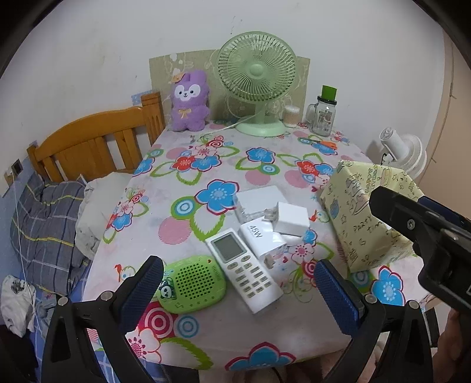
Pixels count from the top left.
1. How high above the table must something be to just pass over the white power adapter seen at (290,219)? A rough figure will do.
about 52 mm
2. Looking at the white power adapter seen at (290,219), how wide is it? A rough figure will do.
about 51 mm
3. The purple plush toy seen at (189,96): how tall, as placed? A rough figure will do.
about 187 mm
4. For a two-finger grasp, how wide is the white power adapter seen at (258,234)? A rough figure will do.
about 41 mm
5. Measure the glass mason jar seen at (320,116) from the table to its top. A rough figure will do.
about 131 mm
